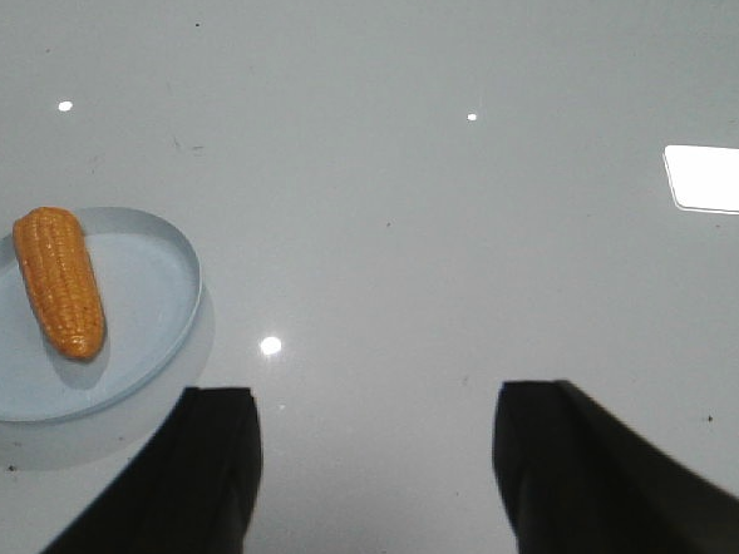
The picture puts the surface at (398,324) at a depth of 43.9 centimeters.
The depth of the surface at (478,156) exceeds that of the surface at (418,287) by 9.1 centimeters.
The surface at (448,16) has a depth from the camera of 69.7 centimeters.
